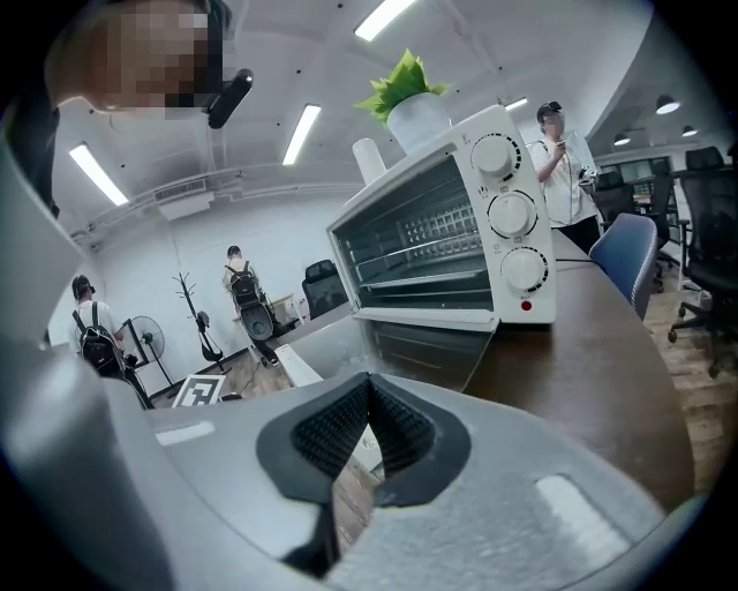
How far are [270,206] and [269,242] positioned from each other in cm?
81.9

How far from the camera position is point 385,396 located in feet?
0.279

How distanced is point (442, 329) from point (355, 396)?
0.212m

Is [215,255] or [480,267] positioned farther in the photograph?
[215,255]

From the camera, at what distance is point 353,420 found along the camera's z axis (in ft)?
0.276

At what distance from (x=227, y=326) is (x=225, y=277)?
154.3 centimetres

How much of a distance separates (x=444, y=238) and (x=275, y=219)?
3.815 m

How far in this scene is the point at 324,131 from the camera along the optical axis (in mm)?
2762

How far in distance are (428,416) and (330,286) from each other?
1.645m

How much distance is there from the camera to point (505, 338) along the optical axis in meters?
0.182

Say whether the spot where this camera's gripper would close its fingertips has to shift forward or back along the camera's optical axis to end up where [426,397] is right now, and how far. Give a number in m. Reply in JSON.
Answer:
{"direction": "back", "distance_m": 0.031}

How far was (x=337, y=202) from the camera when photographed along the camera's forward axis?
13.467ft

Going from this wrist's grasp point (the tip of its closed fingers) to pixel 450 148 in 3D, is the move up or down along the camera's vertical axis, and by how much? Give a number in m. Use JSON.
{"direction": "up", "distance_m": 0.214}

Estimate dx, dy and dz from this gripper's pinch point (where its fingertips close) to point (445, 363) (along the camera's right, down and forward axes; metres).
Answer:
(0.098, 0.035, 0.084)

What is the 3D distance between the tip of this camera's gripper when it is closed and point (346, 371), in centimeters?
16.0

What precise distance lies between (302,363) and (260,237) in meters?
3.661

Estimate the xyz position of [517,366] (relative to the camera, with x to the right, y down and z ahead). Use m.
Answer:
(0.152, 0.079, 0.140)

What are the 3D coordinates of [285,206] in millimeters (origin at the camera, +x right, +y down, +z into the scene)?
(-1832, -1826, 3375)

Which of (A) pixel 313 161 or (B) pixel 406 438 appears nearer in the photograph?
(B) pixel 406 438

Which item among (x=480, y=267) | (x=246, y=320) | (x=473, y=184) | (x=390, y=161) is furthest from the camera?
(x=390, y=161)

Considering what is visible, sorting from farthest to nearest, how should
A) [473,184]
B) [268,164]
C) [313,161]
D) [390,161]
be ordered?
[390,161] > [313,161] > [268,164] > [473,184]

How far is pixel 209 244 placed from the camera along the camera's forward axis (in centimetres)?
254.2

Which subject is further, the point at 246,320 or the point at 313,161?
the point at 313,161

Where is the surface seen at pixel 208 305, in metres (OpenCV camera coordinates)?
(-2.947, 0.283, 2.508)

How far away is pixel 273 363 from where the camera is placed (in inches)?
77.93

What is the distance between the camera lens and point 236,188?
240.0 cm

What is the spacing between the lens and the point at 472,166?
0.148 meters
